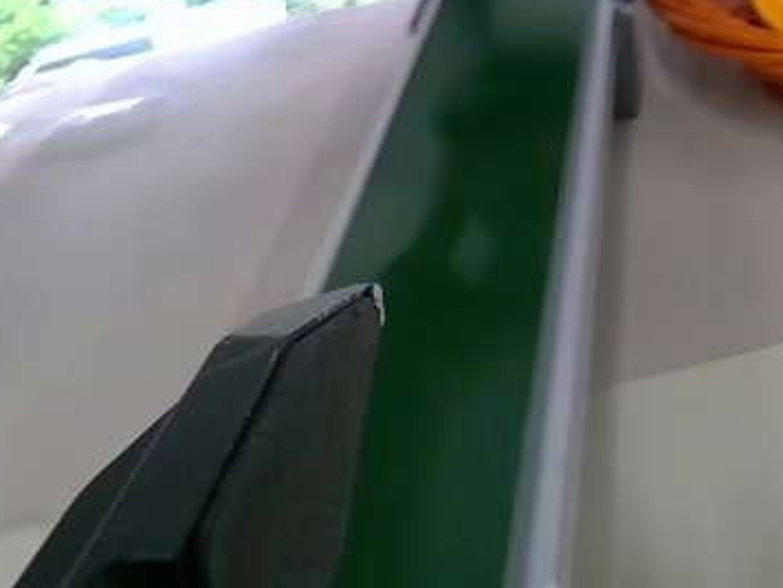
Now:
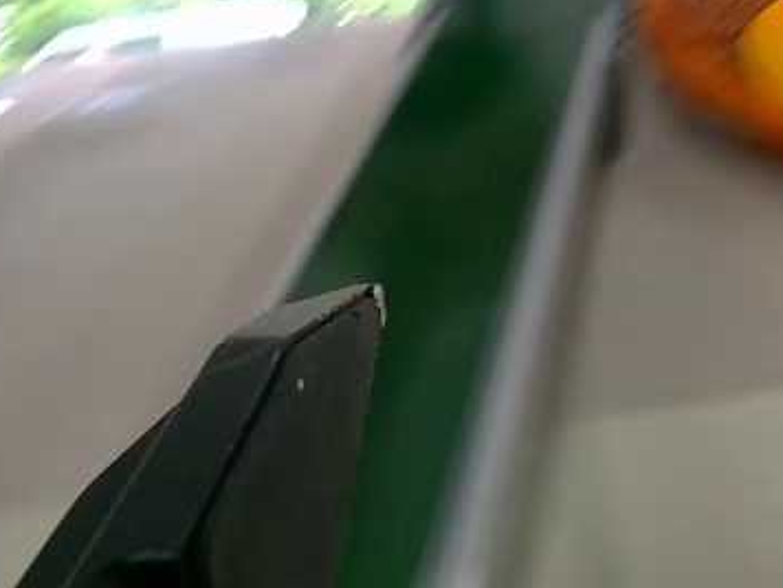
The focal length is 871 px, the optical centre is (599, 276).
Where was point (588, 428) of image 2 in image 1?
[644, 387]
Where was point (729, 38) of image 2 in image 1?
out of view
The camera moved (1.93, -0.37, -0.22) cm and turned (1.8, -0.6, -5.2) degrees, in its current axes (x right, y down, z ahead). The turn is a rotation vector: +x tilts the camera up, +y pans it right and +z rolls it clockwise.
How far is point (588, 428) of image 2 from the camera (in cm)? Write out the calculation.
In image 1: (644, 387)
Lens distortion: small
Without the rotation = (644, 387) rotated by (-1.8, 0.6, 5.2) degrees = (642, 419)
Parallax in x = 642 - 588 = 54 px
Pixels from centre = 642 - 599 = 43 px
Depth = (focal length * move right - pixels from centre * move ahead) / parallax = (871 * 1.93 - 43 * (-0.22)) / 54 = (1681.03 - (-9.46)) / 54 = 1690.49 / 54 = 31.3 cm
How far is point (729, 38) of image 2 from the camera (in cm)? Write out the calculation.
In image 1: out of view, so can't triangulate
Estimated depth: about 45.8 cm
